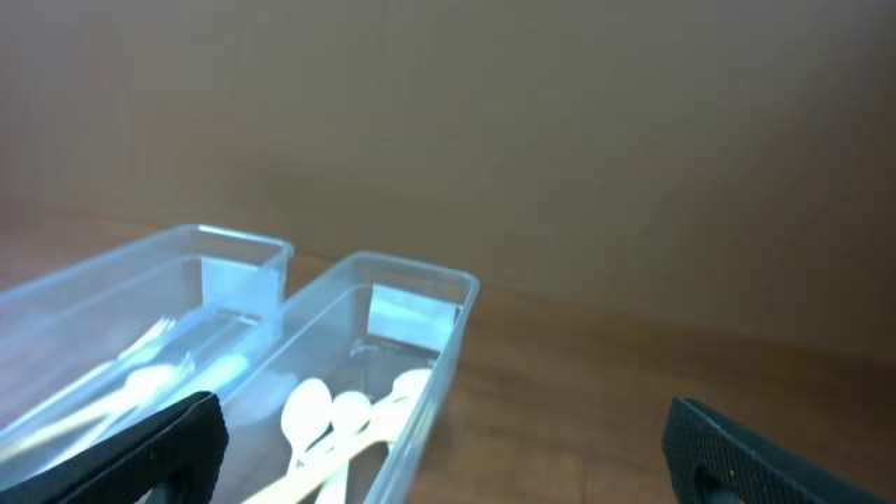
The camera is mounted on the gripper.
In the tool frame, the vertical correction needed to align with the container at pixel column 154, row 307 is 16.1 cm down.
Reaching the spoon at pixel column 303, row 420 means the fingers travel 10.8 cm to the left, 18.9 cm down and 18.7 cm forward.
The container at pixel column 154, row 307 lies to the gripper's left.
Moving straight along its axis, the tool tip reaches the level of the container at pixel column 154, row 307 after 30.2 cm.
